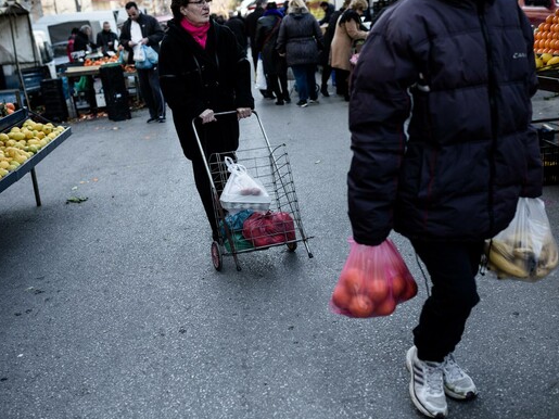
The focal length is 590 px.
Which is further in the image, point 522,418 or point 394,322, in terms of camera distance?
point 394,322

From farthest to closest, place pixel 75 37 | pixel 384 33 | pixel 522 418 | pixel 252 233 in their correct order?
pixel 75 37 → pixel 252 233 → pixel 522 418 → pixel 384 33

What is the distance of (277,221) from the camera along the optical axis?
4.43 meters

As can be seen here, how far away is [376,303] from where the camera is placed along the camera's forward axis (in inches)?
96.6

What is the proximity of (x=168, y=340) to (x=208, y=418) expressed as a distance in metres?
0.85

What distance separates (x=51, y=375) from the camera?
3.33m

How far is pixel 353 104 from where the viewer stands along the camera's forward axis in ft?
7.31

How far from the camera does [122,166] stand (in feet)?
27.8

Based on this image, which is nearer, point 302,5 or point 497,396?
point 497,396

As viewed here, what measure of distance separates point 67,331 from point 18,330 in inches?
14.4

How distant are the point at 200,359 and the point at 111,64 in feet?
34.6

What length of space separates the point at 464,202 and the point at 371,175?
1.22 ft

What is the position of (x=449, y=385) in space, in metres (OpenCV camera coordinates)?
(0.81, 0.83, 2.80)

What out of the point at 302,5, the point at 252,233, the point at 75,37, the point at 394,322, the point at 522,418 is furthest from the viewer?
the point at 75,37

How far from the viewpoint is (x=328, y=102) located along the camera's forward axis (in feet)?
40.6

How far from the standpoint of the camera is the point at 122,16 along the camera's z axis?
2769cm

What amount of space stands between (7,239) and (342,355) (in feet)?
12.9

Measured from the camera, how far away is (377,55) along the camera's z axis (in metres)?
2.14

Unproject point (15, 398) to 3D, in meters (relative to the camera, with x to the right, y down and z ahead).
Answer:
(-1.42, 1.02, 3.14)

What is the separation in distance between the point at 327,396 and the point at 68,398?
136cm

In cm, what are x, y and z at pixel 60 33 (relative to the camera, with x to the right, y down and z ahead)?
(-970, -780, 2588)

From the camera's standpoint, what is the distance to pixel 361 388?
2.98m

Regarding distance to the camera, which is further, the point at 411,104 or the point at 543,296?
the point at 543,296
